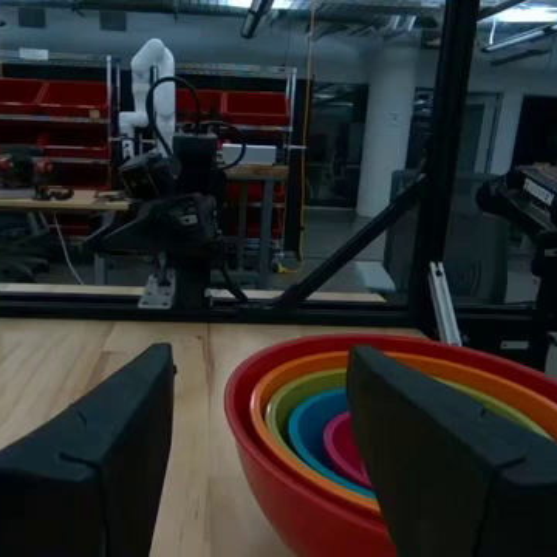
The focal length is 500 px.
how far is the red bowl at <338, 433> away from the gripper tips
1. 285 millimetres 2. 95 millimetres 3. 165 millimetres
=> 1.
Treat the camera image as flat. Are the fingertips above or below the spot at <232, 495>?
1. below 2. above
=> 2.
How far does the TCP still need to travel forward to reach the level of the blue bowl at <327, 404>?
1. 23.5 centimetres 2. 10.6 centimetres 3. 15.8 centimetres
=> 1.
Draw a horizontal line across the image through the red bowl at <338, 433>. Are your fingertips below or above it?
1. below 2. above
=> 2.
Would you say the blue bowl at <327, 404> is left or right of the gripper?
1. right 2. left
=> 1.
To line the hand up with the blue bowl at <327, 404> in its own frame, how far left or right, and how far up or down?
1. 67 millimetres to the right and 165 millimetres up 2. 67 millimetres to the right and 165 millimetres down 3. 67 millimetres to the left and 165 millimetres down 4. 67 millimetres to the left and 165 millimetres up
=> 2.
